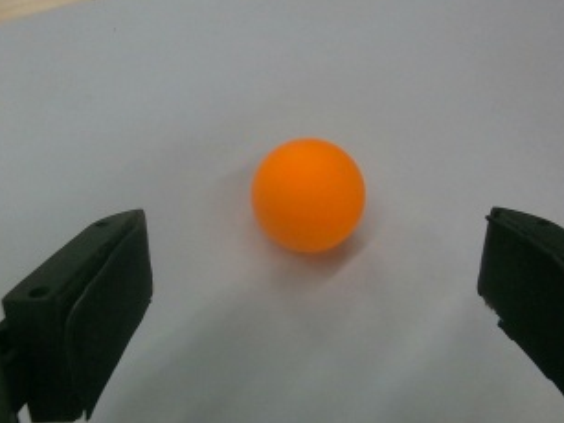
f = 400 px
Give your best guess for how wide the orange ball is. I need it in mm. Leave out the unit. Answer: 38
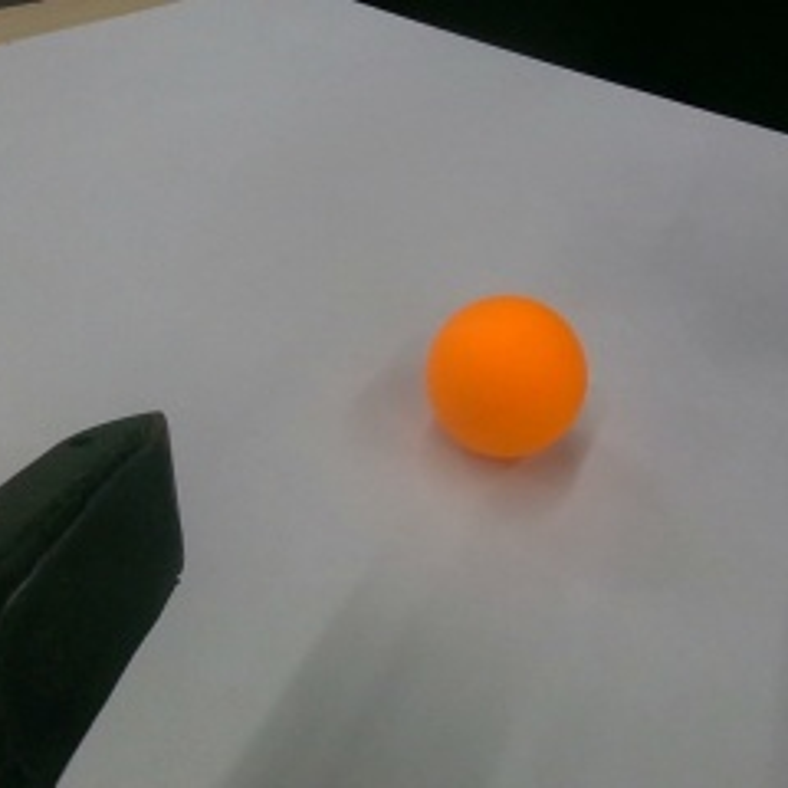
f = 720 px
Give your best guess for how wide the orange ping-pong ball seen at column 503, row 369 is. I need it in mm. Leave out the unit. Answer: 37
